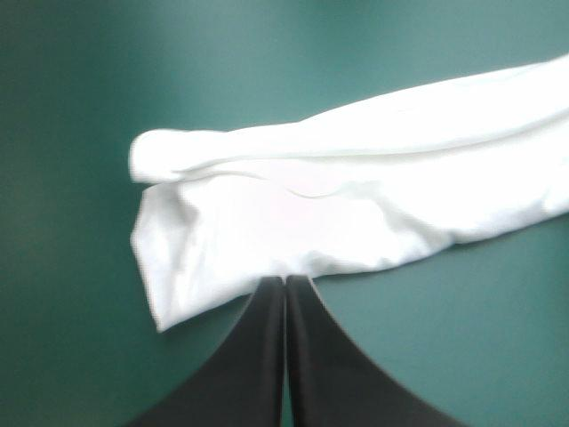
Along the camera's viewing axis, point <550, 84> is 36.3 centimetres out.
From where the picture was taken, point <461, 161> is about 34.6 centimetres away.
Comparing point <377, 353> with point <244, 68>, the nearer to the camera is point <377, 353>.
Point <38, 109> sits 37.1 centimetres from the camera.
